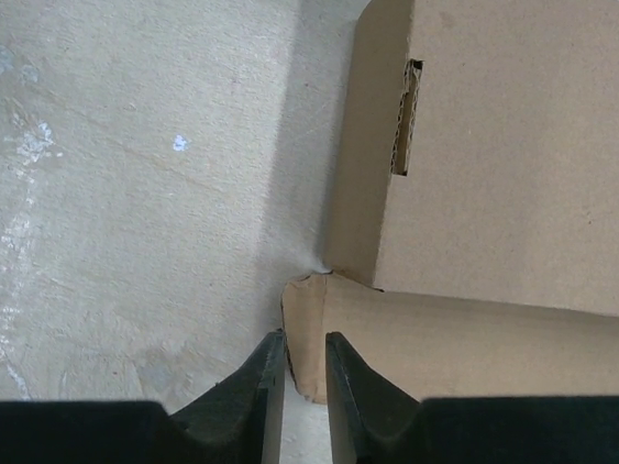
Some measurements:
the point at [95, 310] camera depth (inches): 6.4
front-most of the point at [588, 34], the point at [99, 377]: point at [588, 34]
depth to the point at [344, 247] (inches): 6.1
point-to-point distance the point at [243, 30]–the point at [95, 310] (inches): 4.3
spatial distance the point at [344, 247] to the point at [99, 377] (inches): 3.8
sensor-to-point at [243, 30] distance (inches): 6.5
